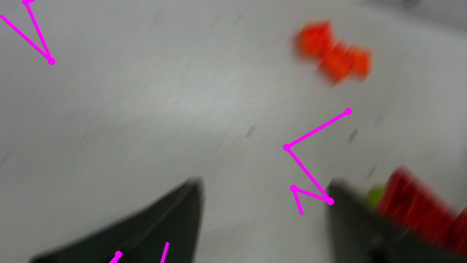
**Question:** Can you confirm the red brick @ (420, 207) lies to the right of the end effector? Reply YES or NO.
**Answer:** YES

